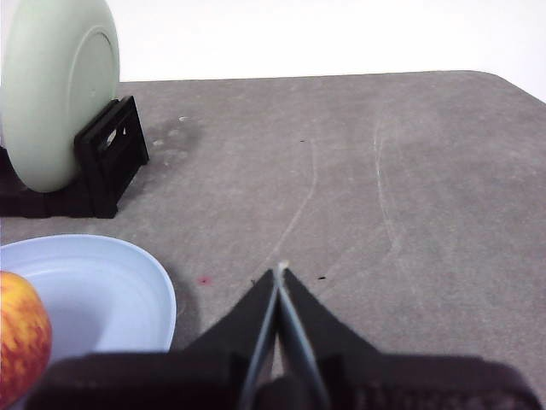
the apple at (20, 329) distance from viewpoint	19.2 cm.
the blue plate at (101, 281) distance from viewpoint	28.7 cm.
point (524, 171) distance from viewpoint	41.0 cm.
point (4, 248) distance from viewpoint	28.6 cm.
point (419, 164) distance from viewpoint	42.8 cm.
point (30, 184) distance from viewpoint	31.5 cm.
